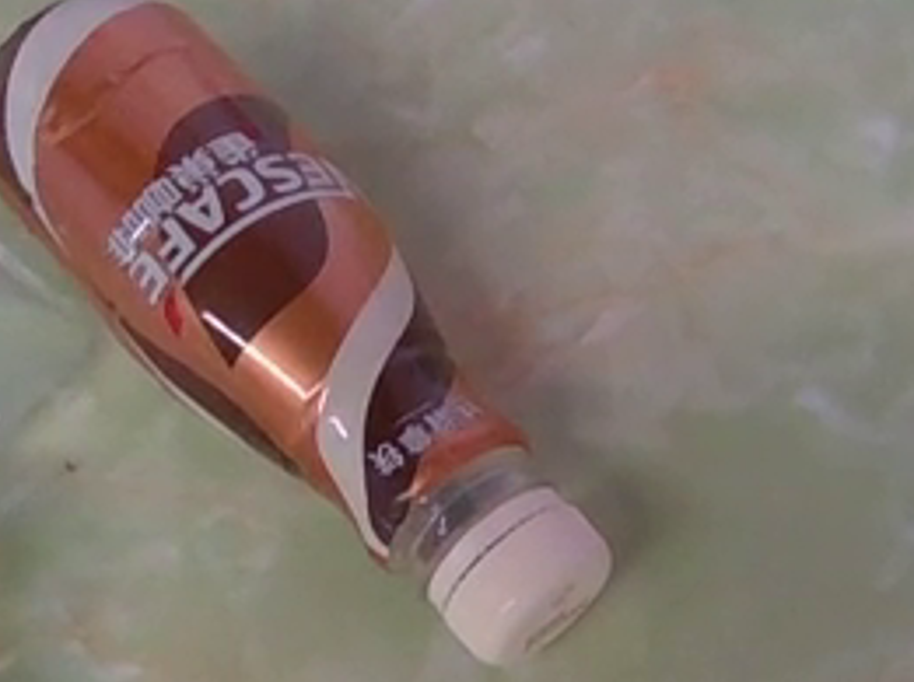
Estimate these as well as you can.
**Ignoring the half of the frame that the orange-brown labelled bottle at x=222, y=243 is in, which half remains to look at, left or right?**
right

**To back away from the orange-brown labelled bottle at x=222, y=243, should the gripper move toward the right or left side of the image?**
right

